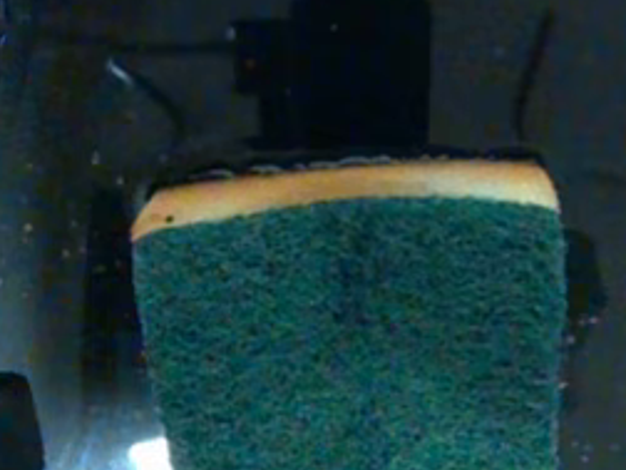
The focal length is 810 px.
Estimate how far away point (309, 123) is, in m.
0.125
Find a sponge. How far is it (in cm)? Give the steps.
Location: (353, 287)
Edge pixels: (152, 369), (557, 369)
Span in the image = 557 − 152 = 405 px
True span ≈ 4.9 cm
Distance = focal length × true span ÷ span in the image = 810 × 4.9 ÷ 405 = 9.8 cm
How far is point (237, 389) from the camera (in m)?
0.097
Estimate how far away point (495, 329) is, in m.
0.099
